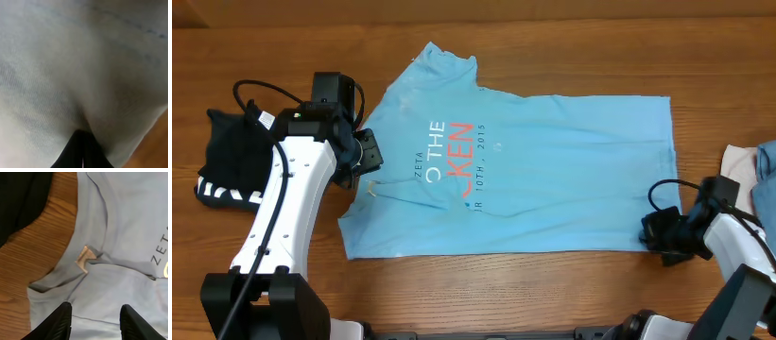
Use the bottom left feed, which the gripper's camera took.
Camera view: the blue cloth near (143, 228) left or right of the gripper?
Right
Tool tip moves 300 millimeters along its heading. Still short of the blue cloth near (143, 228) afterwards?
No
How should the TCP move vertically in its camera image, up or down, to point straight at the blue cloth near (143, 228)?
Up
